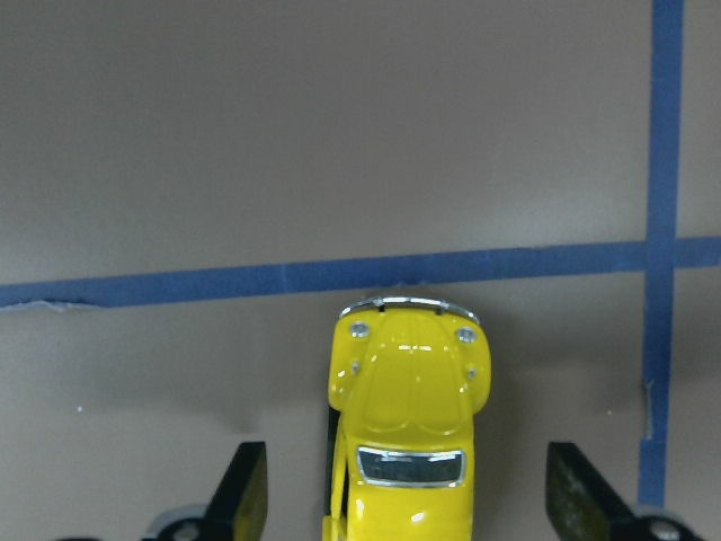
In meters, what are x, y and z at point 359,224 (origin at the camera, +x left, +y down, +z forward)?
(0.002, -0.014, 0.164)

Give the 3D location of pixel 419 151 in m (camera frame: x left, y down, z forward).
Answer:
(-0.017, -0.036, 0.161)

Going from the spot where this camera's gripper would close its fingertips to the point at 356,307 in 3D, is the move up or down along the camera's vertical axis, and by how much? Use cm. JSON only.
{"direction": "up", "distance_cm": 4.7}

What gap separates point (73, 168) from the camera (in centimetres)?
15.6

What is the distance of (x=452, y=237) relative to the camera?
16.7 centimetres

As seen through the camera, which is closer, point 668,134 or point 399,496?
point 399,496

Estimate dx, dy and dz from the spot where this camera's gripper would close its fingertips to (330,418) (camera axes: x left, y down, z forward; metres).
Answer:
(0.023, -0.010, 0.008)

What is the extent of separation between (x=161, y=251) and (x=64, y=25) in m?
0.070

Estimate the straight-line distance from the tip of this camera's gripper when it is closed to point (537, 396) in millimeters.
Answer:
52

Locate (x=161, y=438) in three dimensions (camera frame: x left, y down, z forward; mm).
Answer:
(67, 56, 172)

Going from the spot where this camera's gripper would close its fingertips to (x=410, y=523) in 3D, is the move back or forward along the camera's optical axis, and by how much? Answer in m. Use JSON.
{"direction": "back", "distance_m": 0.018}

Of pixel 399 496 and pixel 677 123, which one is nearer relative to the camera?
pixel 399 496

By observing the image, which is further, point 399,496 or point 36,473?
point 36,473

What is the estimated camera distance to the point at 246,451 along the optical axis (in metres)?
0.142

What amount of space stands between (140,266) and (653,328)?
0.169 metres

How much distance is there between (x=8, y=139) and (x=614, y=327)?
199 millimetres

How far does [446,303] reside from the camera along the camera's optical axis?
0.163 meters

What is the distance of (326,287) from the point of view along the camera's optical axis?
6.58 inches

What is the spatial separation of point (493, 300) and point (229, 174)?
93mm

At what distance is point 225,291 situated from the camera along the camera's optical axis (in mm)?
165

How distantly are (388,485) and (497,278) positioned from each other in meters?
0.073

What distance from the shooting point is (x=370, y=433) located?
0.477 feet

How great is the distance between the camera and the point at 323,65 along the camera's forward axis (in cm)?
15.5

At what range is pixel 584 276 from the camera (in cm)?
17.1

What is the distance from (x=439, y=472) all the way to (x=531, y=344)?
0.056 m
